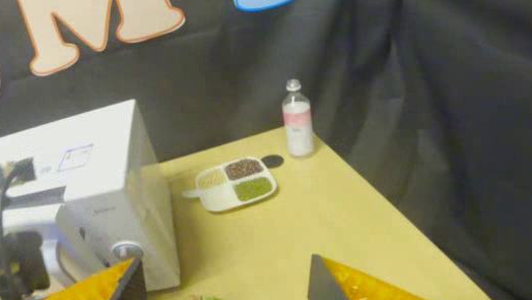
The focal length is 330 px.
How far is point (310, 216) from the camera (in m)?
0.53
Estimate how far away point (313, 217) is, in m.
0.52
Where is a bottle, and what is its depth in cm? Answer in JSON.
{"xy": [296, 119], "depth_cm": 63.4}
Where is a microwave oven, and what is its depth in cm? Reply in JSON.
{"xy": [79, 182], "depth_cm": 33.8}
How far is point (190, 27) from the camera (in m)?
0.66
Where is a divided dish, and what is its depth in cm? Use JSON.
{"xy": [237, 182], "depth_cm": 64.6}
